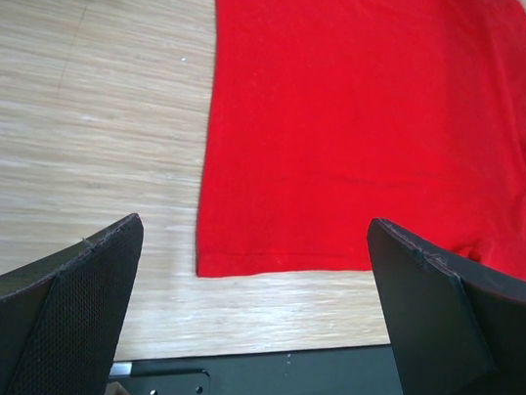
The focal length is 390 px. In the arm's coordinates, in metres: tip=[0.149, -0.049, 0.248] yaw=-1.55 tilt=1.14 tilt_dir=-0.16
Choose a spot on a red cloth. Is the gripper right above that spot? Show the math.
Red cloth: pixel (379, 79)
Where the gripper would land: (165, 252)
Gap right in the picture ≈ 0.266 m
Gap up in the picture ≈ 0.233 m
Picture right, in the arm's axes = (cos(yaw), sin(yaw)) = (cos(-1.55), sin(-1.55)) = (0.021, -1.000)
Picture up, in the arm's axes = (-sin(yaw), cos(yaw)) = (1.000, 0.021)
Move = gap right × picture right + gap up × picture up = 0.266 × (0.021, -1.000) + 0.233 × (1.000, 0.021) = (0.239, -0.261) m
Goal = tip + move = (0.149, -0.049) + (0.239, -0.261) = (0.388, -0.310) m
Distance to move = √(0.239² + (-0.261)²) = 0.354 m
Lined up (within 0.02 m)? 0.354 ≥ 0.02, so no
